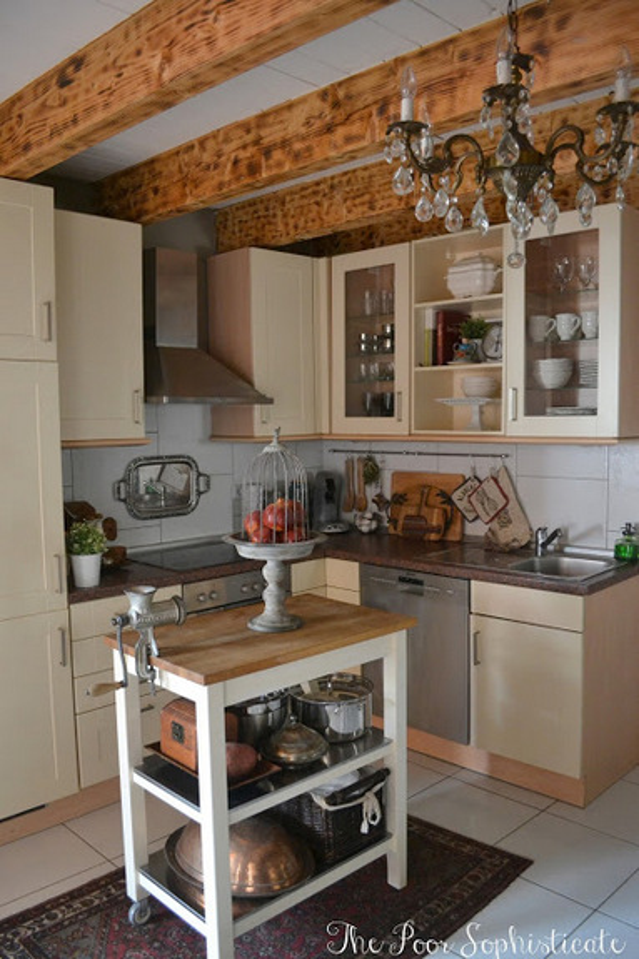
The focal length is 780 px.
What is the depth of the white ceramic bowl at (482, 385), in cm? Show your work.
Edge pixels: (461, 385), (498, 387)
Actual span ≈ 16.7 cm
Span in pixels = √((498 - 461)² + (387 - 385)²) = 37 px
Depth = focal length · actual span / span in pixels = 780 · 16.7 / 37 = 352.1 cm
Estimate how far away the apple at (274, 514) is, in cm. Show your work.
Edge pixels: (278, 498), (278, 531)
Actual span ≈ 9.5 cm
Span in pixels = 531 - 498 = 33 px
Depth = focal length · actual span / span in pixels = 780 · 9.5 / 33 = 224.5 cm
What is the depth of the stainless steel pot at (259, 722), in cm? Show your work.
Edge pixels: (230, 710), (288, 693)
Actual span ≈ 18.2 cm
Span in pixels = √((288 - 230)² + (710 - 693)²) = 60 px
Depth = focal length · actual span / span in pixels = 780 · 18.2 / 60 = 236.6 cm
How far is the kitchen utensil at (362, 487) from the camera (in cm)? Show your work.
Edge pixels: (362, 456), (361, 512)
Actual span ≈ 30.6 cm
Span in pixels = √((362 - 361)² + (512 - 456)²) = 56 px
Depth = focal length · actual span / span in pixels = 780 · 30.6 / 56 = 426.2 cm
